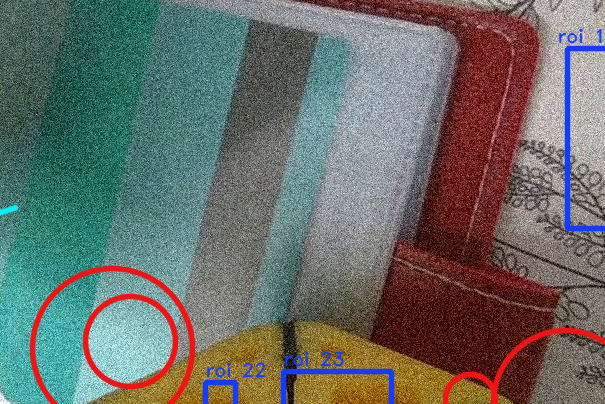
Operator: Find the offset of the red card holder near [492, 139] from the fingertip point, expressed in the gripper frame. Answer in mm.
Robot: right by 33 mm, up by 33 mm, forward by 12 mm
